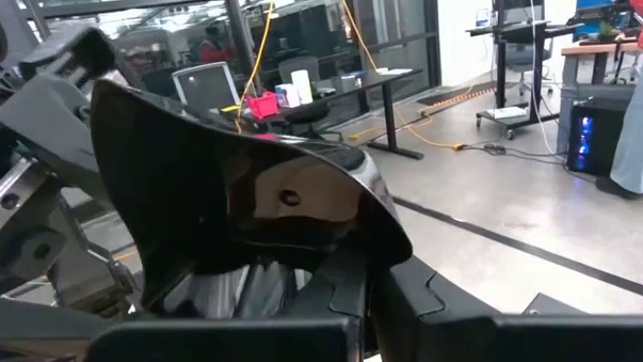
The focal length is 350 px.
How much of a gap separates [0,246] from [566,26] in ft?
11.693

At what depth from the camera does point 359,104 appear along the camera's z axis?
15.970 feet

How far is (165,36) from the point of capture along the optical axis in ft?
11.413

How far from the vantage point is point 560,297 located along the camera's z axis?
1.487 meters

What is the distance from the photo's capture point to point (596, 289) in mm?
1482

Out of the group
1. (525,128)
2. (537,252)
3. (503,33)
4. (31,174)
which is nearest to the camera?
(31,174)

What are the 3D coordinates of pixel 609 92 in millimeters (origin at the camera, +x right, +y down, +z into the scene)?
(1960, -603, 2251)

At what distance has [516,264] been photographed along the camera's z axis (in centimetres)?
173.0

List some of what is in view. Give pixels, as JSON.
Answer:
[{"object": "black glossy mini plate", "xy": [244, 193]}]

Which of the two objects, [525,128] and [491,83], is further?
[491,83]

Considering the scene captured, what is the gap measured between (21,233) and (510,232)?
222.1cm

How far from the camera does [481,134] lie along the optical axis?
134.75 inches

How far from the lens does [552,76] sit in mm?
3299

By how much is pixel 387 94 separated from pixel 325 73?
4.019 feet

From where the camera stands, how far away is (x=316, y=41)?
4.269 meters

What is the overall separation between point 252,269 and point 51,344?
6.0cm

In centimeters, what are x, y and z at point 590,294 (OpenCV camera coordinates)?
(119.1, 50.2, 146.5)

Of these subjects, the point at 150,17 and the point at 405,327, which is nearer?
the point at 405,327
